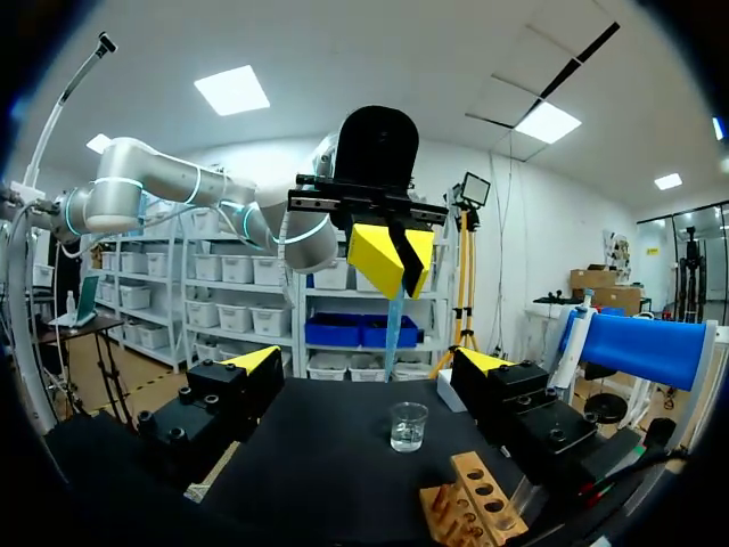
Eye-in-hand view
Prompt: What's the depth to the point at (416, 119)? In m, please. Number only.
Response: 2.06

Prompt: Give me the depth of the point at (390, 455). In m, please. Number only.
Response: 0.33

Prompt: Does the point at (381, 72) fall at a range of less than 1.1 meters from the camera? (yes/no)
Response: No.

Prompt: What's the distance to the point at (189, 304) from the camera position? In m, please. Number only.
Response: 1.68

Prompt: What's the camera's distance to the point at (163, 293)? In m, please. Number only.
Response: 2.18

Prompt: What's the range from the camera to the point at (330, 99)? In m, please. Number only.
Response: 1.81

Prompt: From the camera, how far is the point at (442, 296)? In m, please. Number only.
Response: 1.79

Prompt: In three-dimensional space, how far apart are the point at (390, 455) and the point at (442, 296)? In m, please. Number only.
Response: 1.56

